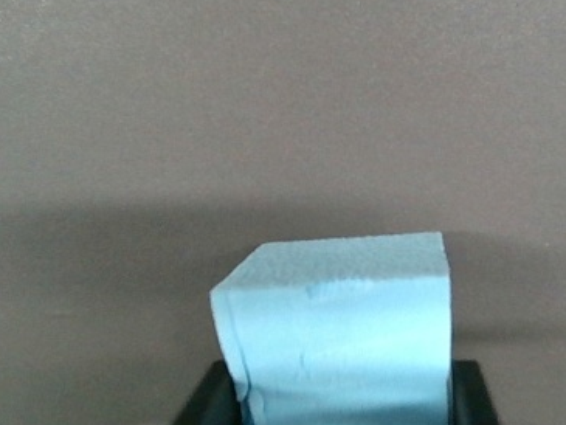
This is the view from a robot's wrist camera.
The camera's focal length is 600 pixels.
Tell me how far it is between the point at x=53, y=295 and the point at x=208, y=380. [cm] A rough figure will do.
10
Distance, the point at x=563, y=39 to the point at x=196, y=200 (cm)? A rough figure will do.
13
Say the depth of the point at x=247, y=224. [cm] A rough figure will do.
21
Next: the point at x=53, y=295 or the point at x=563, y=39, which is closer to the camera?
point at x=563, y=39
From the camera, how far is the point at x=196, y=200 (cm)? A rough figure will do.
21
